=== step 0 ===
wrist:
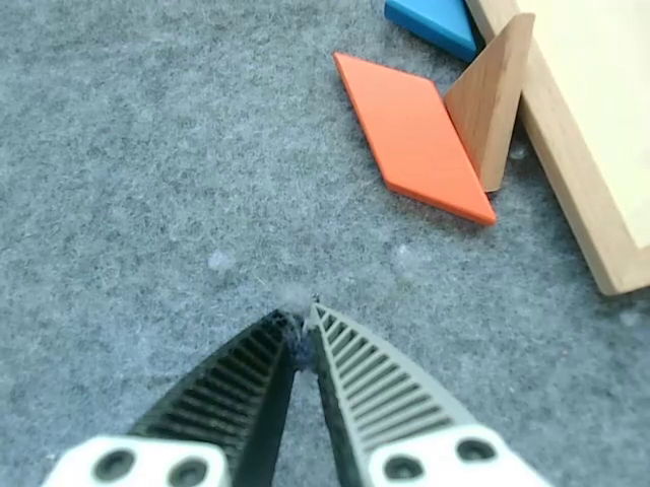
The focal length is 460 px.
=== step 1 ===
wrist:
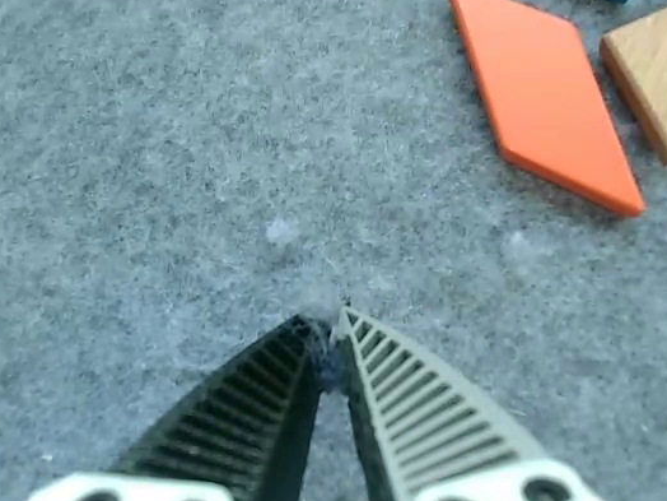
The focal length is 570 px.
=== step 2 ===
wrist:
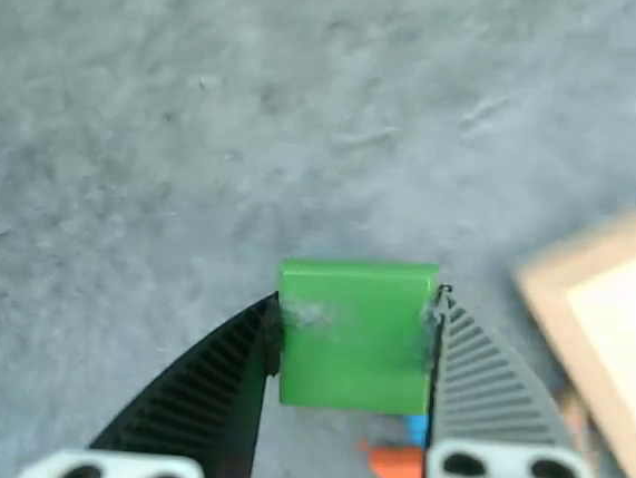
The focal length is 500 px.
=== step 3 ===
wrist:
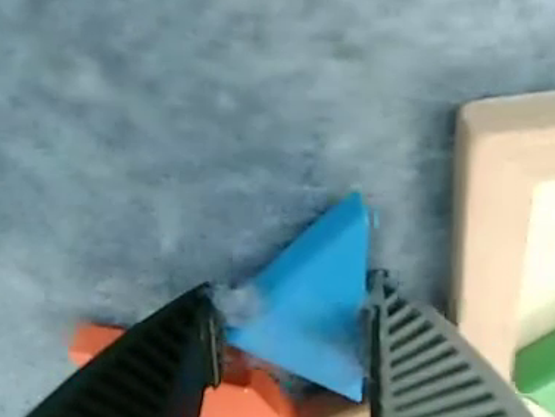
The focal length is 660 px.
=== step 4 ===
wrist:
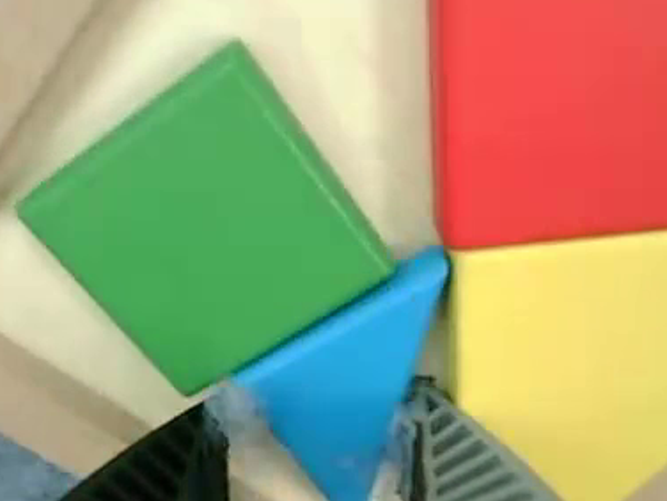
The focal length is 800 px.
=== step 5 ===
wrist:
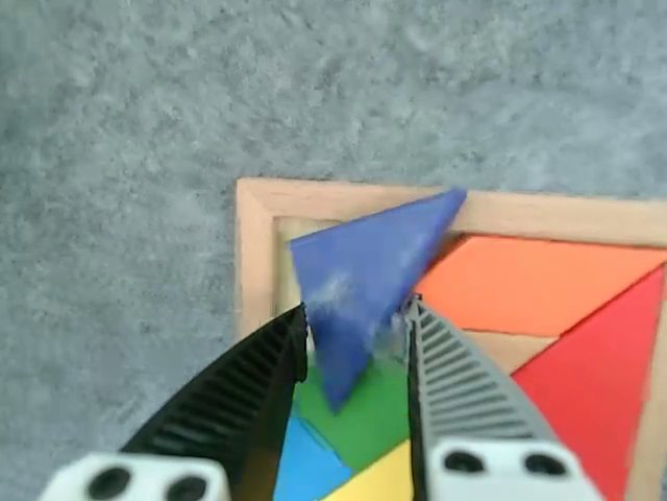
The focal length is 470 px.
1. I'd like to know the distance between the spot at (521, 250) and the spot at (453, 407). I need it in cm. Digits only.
5.0
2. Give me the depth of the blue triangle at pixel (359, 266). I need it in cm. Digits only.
12.1
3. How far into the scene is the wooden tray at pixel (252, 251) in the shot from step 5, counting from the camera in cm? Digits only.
12.9
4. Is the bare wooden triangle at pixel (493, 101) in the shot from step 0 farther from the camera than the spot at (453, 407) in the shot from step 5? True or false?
True.
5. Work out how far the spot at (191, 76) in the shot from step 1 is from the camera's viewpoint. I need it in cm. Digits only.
17.2
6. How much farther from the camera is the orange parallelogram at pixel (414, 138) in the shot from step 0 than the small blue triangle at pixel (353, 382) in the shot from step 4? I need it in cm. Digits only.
3.0
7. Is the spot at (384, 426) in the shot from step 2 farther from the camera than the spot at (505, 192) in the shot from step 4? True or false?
True.
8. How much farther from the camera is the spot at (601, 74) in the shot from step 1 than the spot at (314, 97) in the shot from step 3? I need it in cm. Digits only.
5.1
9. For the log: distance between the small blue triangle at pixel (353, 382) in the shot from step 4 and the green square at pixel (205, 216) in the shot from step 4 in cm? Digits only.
3.2
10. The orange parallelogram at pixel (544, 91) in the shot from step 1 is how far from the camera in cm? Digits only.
13.7
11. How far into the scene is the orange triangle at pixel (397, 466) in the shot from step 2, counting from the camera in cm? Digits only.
15.3
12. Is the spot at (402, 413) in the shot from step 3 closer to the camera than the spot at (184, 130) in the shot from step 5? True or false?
True.
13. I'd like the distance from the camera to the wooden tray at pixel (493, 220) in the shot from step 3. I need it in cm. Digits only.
10.3
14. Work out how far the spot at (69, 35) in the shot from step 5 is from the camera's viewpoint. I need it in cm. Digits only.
12.9
